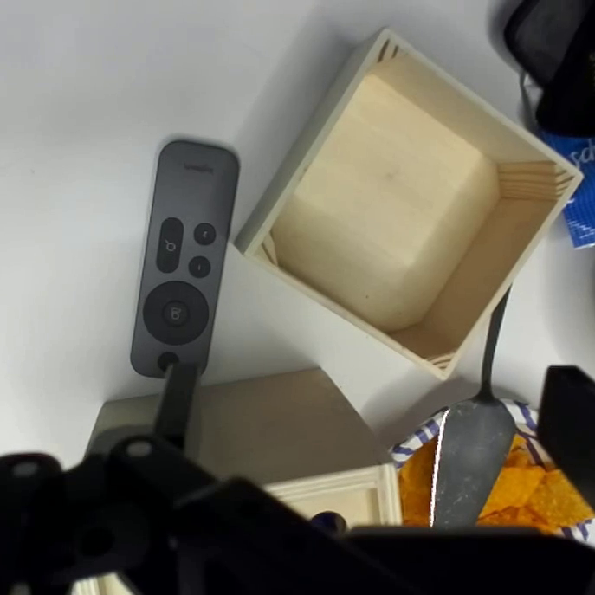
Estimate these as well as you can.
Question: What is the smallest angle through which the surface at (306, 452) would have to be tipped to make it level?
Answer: 90 deg.

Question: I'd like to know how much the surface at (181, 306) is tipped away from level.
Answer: 1 deg.

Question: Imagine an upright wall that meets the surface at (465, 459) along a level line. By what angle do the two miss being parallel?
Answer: 86 deg.

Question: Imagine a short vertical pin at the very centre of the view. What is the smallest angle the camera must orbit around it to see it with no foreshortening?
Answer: 75 deg.

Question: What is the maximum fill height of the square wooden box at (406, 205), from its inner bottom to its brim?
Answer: 5.9 centimetres.

